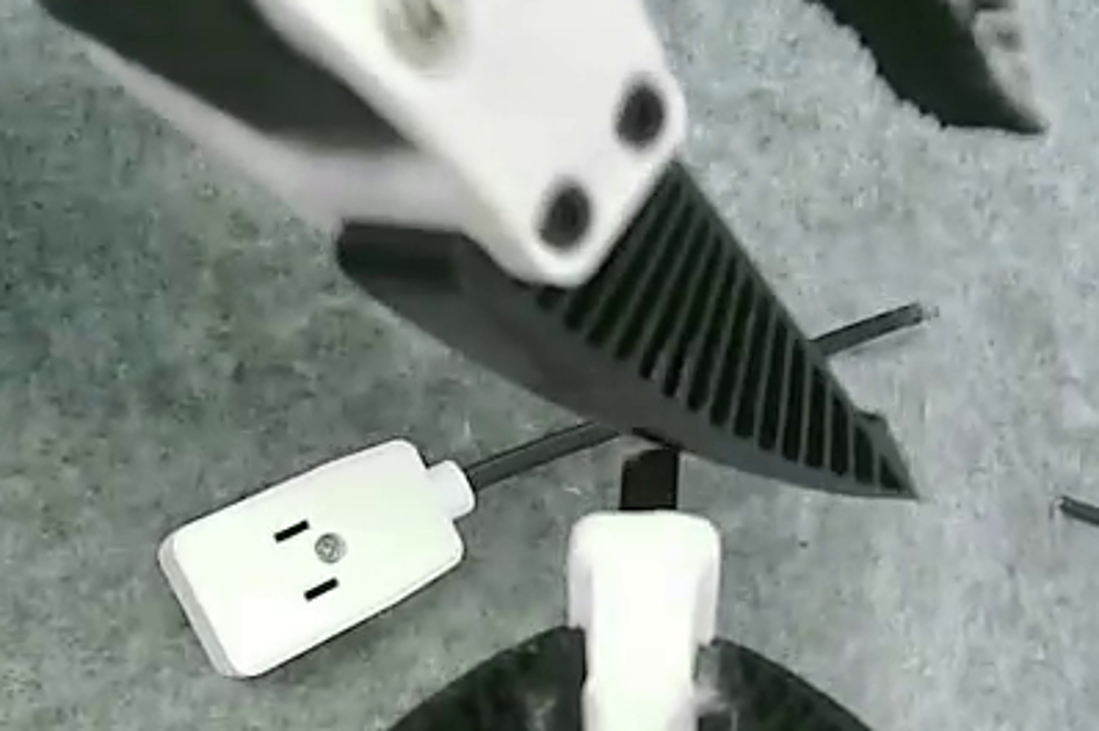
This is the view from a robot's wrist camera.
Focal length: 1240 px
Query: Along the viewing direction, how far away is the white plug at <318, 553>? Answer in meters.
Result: 0.229 m.
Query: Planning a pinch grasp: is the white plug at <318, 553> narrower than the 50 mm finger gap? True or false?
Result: True.
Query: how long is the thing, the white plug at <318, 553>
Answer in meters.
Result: 0.058 m.
